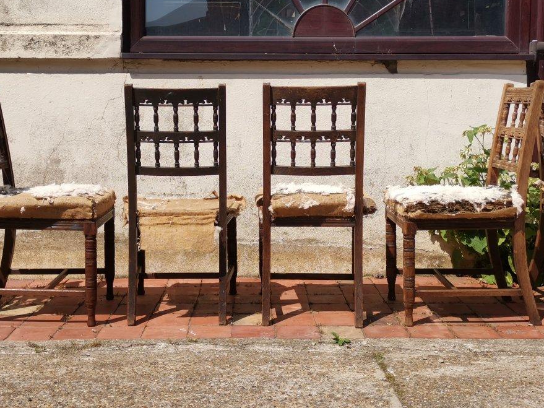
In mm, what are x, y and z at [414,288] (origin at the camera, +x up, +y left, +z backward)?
(-392, -661, -3545)

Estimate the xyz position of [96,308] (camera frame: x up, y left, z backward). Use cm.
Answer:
(-51, 86, -369)

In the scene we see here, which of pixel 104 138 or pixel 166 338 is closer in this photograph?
pixel 166 338

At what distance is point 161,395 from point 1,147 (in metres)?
1.91

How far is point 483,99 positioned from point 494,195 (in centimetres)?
121

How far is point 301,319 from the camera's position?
3.62 m

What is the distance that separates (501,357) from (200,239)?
1.46 m

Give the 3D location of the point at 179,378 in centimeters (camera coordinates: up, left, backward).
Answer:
(-64, 34, -277)

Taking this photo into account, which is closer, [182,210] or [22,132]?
[182,210]

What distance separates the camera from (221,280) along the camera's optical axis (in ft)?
11.3

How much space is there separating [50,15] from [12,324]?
6.08 feet

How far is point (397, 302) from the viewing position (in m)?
3.99

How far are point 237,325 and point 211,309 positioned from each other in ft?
1.03

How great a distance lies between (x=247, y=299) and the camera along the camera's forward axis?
3985 millimetres

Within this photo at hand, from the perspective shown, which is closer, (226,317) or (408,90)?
(226,317)

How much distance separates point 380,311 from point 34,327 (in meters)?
1.67

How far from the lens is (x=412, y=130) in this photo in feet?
14.7

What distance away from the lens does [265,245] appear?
3.50m

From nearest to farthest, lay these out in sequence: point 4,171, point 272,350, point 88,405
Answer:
point 88,405
point 272,350
point 4,171

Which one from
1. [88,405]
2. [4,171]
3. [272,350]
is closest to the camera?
[88,405]

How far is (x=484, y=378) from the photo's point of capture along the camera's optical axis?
2791 millimetres

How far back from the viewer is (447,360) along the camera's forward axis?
3.01 metres

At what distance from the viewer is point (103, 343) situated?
10.5 feet
